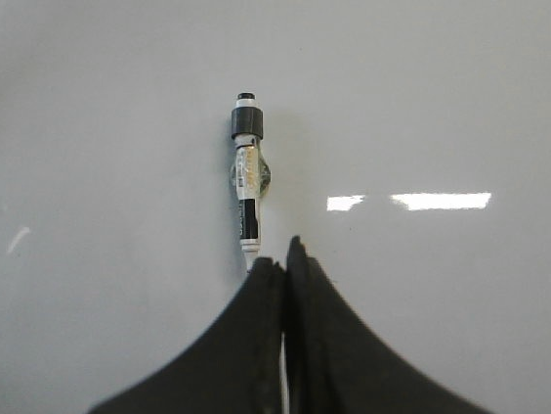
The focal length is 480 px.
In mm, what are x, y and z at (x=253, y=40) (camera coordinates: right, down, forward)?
(-18, -136, 386)

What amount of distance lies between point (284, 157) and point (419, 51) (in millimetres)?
138

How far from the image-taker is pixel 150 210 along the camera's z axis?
376 mm

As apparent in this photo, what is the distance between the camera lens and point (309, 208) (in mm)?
371

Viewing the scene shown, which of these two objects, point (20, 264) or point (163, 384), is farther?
point (20, 264)

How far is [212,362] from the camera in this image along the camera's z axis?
7.5 centimetres

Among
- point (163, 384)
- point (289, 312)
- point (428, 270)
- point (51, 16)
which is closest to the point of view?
point (163, 384)

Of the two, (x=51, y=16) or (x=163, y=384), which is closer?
(x=163, y=384)

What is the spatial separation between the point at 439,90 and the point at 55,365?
1.186ft

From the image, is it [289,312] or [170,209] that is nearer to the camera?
[289,312]

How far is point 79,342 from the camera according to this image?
1.221ft

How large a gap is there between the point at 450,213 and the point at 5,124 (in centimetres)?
35.8

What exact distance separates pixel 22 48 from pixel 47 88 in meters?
0.042

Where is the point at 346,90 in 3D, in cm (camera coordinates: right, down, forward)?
(5.7, -9.3, 37.8)

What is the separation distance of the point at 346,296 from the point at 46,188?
0.247 m

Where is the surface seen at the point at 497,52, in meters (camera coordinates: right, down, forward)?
(0.178, -0.123, 0.375)

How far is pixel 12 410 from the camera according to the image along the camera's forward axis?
37.4cm

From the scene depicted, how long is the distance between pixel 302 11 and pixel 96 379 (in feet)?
1.075

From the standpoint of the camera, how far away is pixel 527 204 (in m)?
0.363

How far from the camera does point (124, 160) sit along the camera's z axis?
38.1 centimetres

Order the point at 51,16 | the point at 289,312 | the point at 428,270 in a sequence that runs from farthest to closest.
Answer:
1. the point at 51,16
2. the point at 428,270
3. the point at 289,312

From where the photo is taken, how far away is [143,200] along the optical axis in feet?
1.237

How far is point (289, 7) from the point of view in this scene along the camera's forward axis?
0.388m
